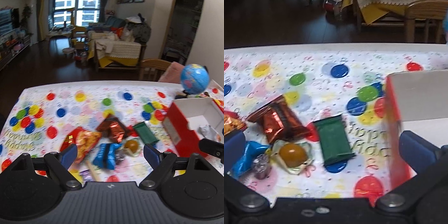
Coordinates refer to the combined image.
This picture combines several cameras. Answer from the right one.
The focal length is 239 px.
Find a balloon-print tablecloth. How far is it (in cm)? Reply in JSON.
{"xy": [297, 64], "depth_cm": 59.8}
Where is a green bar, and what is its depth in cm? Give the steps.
Pixel: (334, 140)
Endpoints: (320, 143), (346, 136)
Apparent size = sqrt((346 - 320)^2 + (143 - 136)^2) = 27 px
Actual size ≈ 4.5 cm
Depth = focal length * actual size / apparent size = 239 * 4.5 / 27 = 39.8 cm
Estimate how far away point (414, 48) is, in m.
0.605
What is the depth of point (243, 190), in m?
0.060
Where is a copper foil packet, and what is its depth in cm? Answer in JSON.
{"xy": [278, 118], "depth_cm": 39.7}
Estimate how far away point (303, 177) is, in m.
0.349
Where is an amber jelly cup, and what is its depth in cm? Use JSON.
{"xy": [292, 154], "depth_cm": 35.5}
